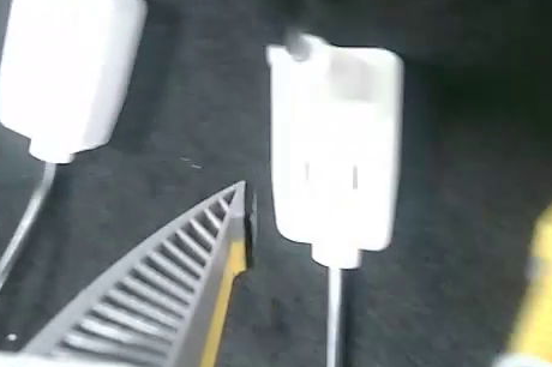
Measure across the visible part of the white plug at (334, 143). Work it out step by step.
True size ≈ 5.8 cm
Edges: (334, 47), (334, 266)
Apparent size = 266 − 47 = 219 px
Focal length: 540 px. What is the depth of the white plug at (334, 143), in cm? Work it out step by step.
Depth = focal length × true size / apparent size = 540 × 5.8 / 219 = 14.3 cm
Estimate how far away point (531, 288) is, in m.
0.144
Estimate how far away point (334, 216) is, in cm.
13.9
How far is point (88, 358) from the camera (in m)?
0.079
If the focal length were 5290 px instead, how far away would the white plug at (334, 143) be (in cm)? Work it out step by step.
Depth = focal length × true size / apparent size = 5290 × 5.8 / 219 = 140.1 cm
